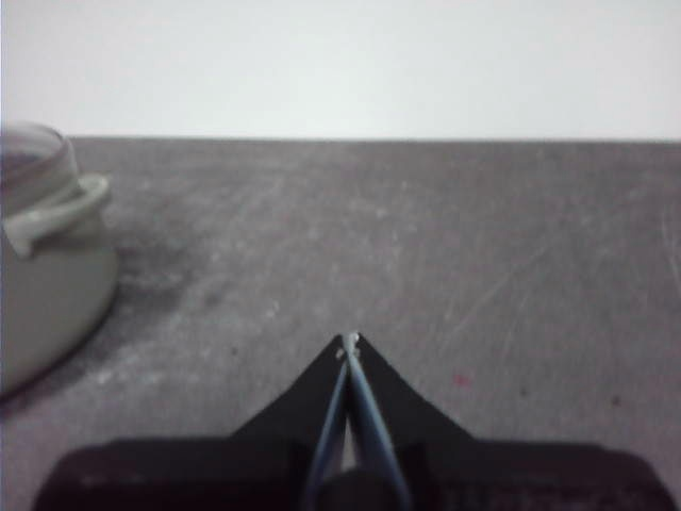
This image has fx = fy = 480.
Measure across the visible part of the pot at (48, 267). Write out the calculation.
True size ≈ 16.6 cm
Opposite edges: (60, 134), (60, 360)
Size in the image = 360 - 134 = 226 px
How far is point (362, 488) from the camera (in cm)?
8.8
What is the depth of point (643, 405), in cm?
28.3
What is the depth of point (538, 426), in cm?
27.4
